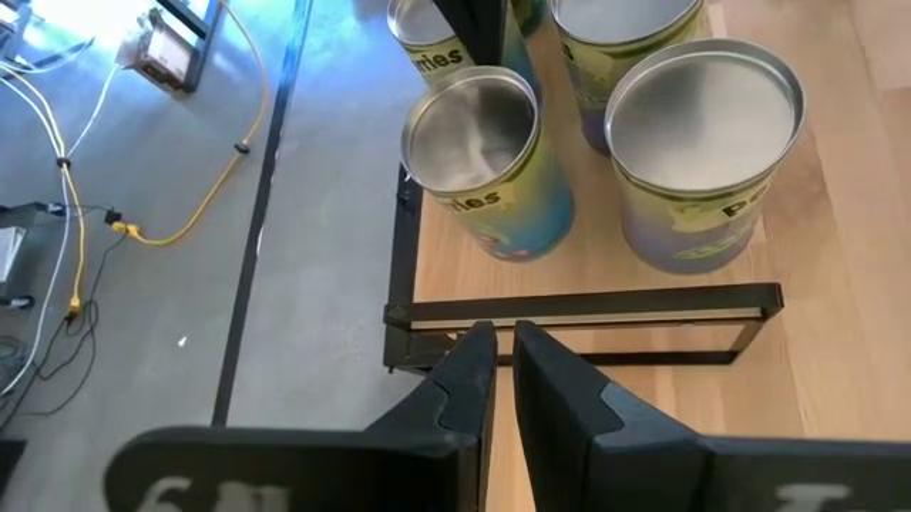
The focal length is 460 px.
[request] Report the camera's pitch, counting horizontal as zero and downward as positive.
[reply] 59 deg
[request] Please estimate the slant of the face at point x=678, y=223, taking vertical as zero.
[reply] 1 deg
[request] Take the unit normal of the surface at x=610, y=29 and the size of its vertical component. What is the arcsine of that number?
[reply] 86 deg
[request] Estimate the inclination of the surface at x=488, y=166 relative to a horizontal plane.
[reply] 3 deg
